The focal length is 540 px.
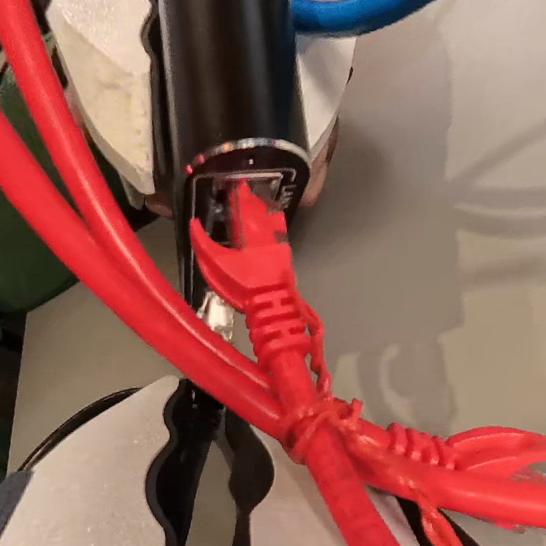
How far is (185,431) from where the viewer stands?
11.8 centimetres

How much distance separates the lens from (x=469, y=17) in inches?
9.09

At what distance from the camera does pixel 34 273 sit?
383mm

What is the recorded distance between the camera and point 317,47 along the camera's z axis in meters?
0.14

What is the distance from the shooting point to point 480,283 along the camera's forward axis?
0.17 m

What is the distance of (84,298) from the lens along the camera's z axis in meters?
0.36

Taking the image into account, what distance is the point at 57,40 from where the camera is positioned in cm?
13.8

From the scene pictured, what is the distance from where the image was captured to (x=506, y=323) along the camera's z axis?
0.15 m

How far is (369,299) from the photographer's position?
0.19 metres
